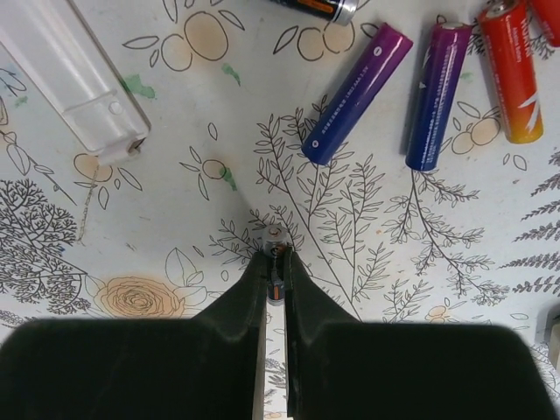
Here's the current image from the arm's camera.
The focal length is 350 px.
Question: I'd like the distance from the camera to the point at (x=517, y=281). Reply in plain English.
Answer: About 169 millimetres.

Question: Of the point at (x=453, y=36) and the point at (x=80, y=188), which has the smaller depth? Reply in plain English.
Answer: The point at (x=453, y=36), it seems.

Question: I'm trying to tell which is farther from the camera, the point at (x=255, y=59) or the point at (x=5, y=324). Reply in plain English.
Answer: The farther one is the point at (x=5, y=324).

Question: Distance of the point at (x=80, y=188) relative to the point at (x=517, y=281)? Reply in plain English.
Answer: Best guess: 200 millimetres.

